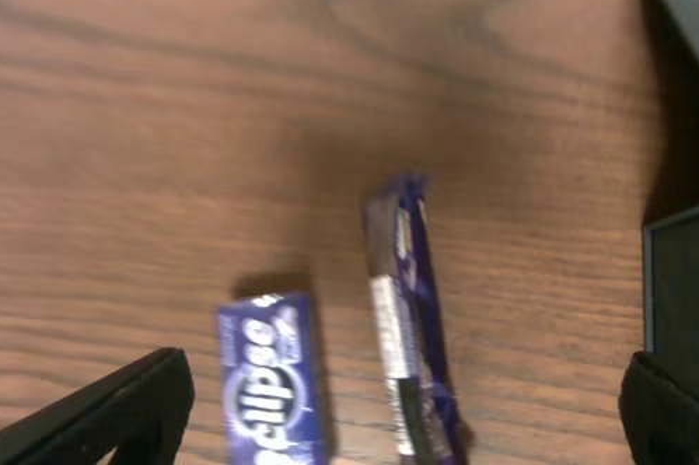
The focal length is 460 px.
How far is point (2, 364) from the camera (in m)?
0.21
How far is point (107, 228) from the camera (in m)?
0.22
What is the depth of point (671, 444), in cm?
7.9
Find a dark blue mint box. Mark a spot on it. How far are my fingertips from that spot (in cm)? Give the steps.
Where the fingertips would meet: pixel (397, 374), depth ≈ 9.5 cm
Dark blue mint box: pixel (266, 348), depth ≈ 18.8 cm
Ahead = object depth - fingertip depth = 18.8 - 9.5 = 9.3 cm
Right of the fingertips ≈ -5.5 cm
Down from the fingertips ≈ 2.2 cm
Total distance = √(ahead² + right² + down²) = √(9.3² + (-5.5)² + 2.2²) = 11.0 cm
